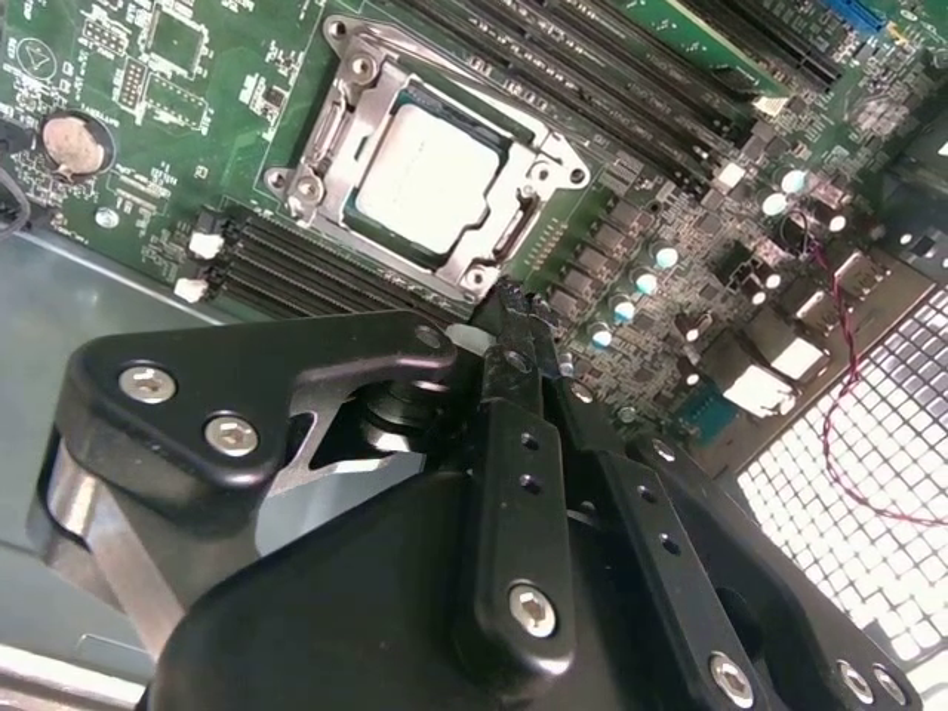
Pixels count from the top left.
Distance of the lowered cover from the lens?
A: 18.4 inches
B: 7.9 inches
C: 12.1 inches
B
What would you say the width of the square cpu is?
A: 0.9 inches
B: 6.0 inches
C: 3.2 inches
D: 1.7 inches
D
What's the distance between the lowered cover at pixel (x=338, y=137) and the square cpu at pixel (x=431, y=178)?
A: 0.4 inches
B: 0.6 inches
C: 0.9 inches
D: 1.4 inches
D
